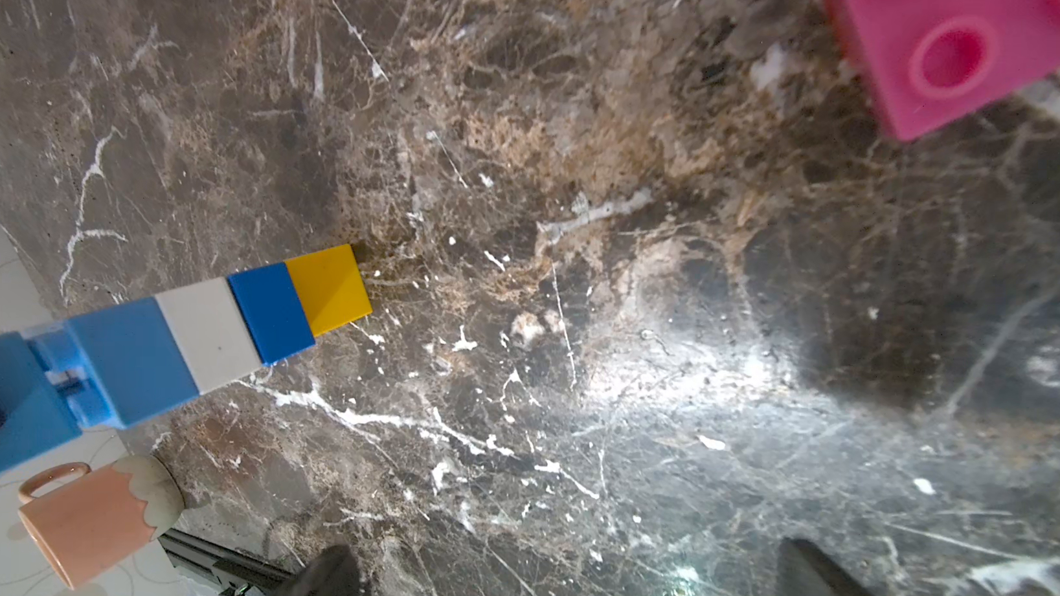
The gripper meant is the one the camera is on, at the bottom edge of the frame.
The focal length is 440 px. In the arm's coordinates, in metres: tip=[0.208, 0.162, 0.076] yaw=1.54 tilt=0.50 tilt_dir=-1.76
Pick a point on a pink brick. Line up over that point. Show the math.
Pink brick: pixel (995, 6)
Spot straight below the gripper: (666, 404)
Offset right in the image ≈ 0.049 m
Offset up in the image ≈ 0.098 m
Image right, in the arm's axes = (cos(yaw), sin(yaw)) = (cos(1.54), sin(1.54)) = (0.031, 1.000)
Image up, in the arm's axes = (-sin(yaw), cos(yaw)) = (-1.000, 0.031)
Move = offset right × image right + offset up × image up = 0.049 × (0.031, 1.000) + 0.098 × (-1.000, 0.031) = (-0.096, 0.052) m
Goal = tip + move = (0.208, 0.162) + (-0.096, 0.052) = (0.112, 0.214) m
Length of the move = √((-0.096)² + 0.052²) = 0.109 m
Lined up already (within 0.02 m)? 0.109 ≥ 0.02, so no
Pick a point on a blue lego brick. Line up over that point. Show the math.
Blue lego brick: pixel (265, 297)
Spot straight below the gripper: (666, 404)
Offset right in the image ≈ -0.135 m
Offset up in the image ≈ 0.029 m
Image right, in the arm's axes = (cos(yaw), sin(yaw)) = (cos(1.54), sin(1.54)) = (0.031, 1.000)
Image up, in the arm's axes = (-sin(yaw), cos(yaw)) = (-1.000, 0.031)
Move = offset right × image right + offset up × image up = -0.135 × (0.031, 1.000) + 0.029 × (-1.000, 0.031) = (-0.033, -0.134) m
Goal = tip + move = (0.208, 0.162) + (-0.033, -0.134) = (0.175, 0.028) m
Length of the move = √((-0.033)² + (-0.134)²) = 0.138 m
Lined up already (within 0.02 m)? 0.138 ≥ 0.02, so no
